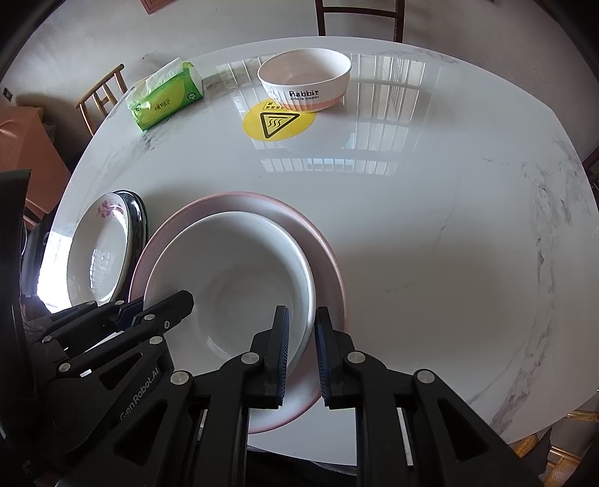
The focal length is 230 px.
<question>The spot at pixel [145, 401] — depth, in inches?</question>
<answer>2.0 inches.</answer>
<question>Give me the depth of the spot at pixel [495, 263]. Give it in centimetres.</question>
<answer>It's about 17.7 centimetres away.</answer>
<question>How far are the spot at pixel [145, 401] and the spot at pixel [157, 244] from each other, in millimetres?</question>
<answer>Approximately 127 millimetres.</answer>
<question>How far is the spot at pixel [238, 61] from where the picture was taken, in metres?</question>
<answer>The spot at pixel [238, 61] sits about 0.348 metres away.</answer>
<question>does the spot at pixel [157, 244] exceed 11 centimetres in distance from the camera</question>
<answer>yep</answer>
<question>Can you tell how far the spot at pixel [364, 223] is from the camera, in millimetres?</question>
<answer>Somewhere near 210 millimetres.</answer>
